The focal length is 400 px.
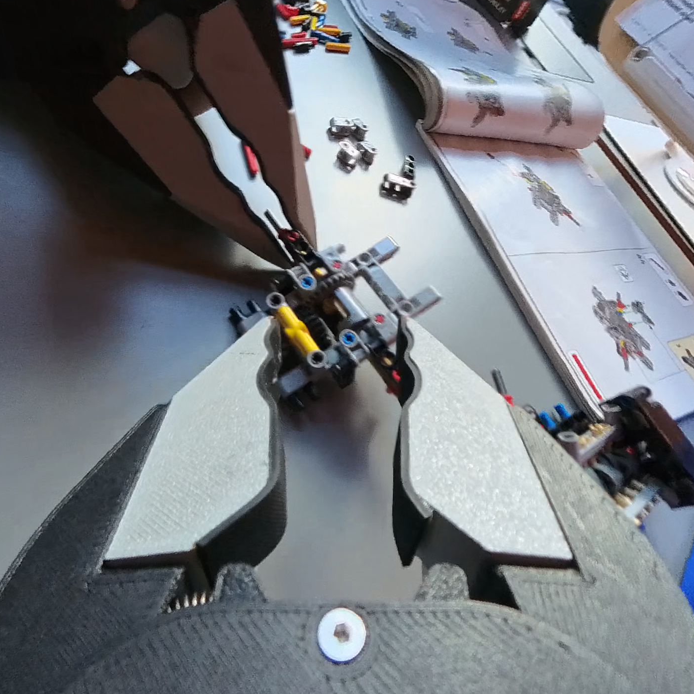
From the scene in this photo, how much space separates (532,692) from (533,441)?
4.8cm

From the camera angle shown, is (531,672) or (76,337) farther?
(76,337)

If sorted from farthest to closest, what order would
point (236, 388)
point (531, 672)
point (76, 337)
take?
point (76, 337) → point (236, 388) → point (531, 672)

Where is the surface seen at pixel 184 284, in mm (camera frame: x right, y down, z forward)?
(-76, -29, 186)

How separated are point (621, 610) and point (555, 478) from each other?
2.3 cm

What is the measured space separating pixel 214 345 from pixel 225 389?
8.5 cm

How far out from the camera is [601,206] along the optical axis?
363 millimetres

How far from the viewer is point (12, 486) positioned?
0.417 ft

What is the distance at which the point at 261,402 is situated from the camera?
0.093m

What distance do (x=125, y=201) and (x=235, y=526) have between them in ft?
0.616

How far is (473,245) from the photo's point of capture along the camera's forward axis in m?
0.280

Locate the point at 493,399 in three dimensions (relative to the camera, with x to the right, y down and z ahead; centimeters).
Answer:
(3.5, 1.3, 9.6)

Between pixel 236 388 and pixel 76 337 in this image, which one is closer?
pixel 236 388

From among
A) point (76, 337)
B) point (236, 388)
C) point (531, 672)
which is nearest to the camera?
point (531, 672)

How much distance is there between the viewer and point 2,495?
4.93 inches

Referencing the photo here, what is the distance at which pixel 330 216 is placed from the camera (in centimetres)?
24.3

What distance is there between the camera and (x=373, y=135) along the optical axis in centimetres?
30.1

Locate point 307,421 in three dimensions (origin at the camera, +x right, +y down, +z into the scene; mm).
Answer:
(-17, 33, 174)

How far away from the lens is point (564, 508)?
2.76 inches

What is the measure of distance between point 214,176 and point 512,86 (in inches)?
11.22

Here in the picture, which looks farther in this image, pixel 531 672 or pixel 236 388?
pixel 236 388

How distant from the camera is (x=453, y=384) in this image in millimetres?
101
